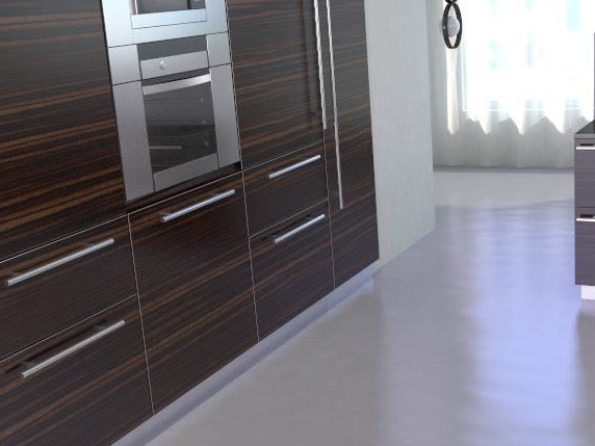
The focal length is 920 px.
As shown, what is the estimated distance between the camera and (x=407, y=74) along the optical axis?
5785mm

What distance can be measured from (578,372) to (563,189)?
3.57 meters

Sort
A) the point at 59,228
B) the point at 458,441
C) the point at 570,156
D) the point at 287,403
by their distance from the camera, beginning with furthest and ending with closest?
the point at 570,156 > the point at 287,403 > the point at 458,441 > the point at 59,228

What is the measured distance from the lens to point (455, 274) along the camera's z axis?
208 inches

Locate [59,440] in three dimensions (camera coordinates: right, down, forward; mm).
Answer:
(-795, 727, 3051)

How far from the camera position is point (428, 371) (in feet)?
13.1

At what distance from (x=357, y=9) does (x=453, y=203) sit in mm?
2471

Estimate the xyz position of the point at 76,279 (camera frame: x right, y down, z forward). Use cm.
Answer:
(-75, 19, 309)

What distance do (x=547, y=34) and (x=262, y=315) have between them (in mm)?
4686

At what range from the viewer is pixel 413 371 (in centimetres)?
399

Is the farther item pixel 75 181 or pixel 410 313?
pixel 410 313

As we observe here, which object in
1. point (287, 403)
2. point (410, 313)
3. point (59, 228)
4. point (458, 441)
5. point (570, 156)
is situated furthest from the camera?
point (570, 156)

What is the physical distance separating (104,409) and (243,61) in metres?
1.60

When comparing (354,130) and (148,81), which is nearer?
(148,81)

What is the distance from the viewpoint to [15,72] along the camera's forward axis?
281cm

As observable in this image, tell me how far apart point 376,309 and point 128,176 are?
1917 millimetres

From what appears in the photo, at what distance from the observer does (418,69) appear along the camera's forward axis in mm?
5955

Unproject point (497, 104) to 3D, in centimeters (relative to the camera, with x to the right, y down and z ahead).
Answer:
(175, -103, 813)

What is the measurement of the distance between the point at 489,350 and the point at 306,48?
5.47ft

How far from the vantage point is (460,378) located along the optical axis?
3879 millimetres

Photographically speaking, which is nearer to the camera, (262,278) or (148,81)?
(148,81)

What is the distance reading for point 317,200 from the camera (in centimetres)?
465

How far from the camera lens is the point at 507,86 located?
8.07 m
